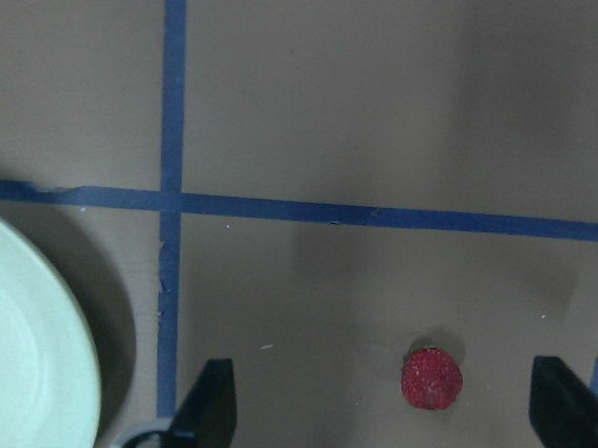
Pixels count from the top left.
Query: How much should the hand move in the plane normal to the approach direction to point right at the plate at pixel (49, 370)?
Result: The gripper should go 15.9 centimeters left and 3.6 centimeters down.
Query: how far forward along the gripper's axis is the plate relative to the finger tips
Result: About 7.3 centimeters.
